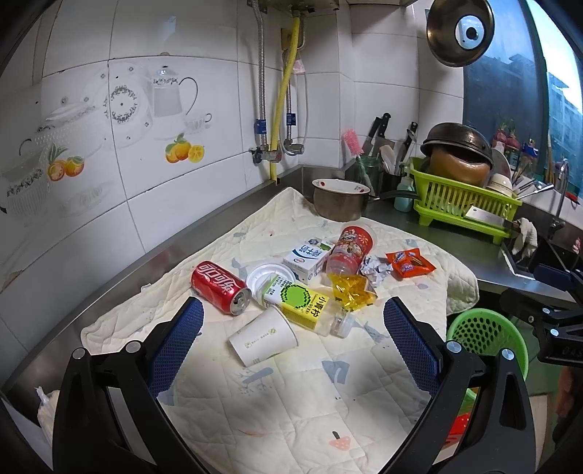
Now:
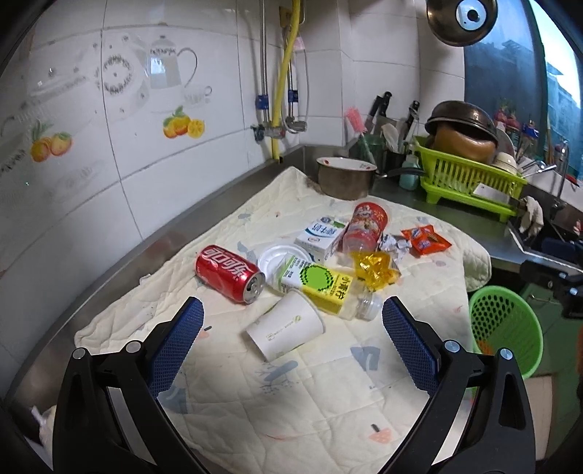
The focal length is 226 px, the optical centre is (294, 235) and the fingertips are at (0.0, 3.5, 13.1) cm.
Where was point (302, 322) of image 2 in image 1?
[276, 335]
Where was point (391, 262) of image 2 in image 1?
[367, 285]
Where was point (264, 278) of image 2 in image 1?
[251, 293]
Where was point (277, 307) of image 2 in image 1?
[257, 320]
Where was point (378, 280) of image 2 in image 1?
[352, 301]
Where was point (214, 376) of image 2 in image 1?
[198, 375]
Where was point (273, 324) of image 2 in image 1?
[251, 335]
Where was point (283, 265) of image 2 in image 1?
[267, 283]
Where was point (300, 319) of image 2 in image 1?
[275, 332]
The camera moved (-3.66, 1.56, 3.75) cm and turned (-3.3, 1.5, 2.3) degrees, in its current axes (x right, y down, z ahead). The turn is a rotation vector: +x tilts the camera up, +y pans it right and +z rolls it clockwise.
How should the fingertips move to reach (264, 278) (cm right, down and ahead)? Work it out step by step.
Match in image 1: (251, 293)
Lens distortion: too large to triangulate
Depth by eye: about 35.7 cm
Right of the camera = (x - centre x) * depth / focal length = (264 - 294) * 35.7 / 226 = -4.7 cm
Down from the camera = (y - centre y) * depth / focal length = (278 - 235) * 35.7 / 226 = 6.8 cm
Offset = (right, down, depth) - fingertips = (-4.7, 6.8, 35.7) - (0.0, 3.5, 13.1) = (-4.7, 3.3, 22.6) cm
Between the fingers? no
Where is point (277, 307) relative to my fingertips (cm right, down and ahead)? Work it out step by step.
Match in image 1: (257, 320)
Lens distortion: too large to triangulate
Depth by eye: about 27.2 cm
Right of the camera: about -2.0 cm
Down from the camera: about 9.0 cm
Offset = (right, down, depth) - fingertips = (-2.0, 9.0, 27.2) - (0.0, 3.5, 13.1) = (-2.0, 5.5, 14.1) cm
Between the fingers? no
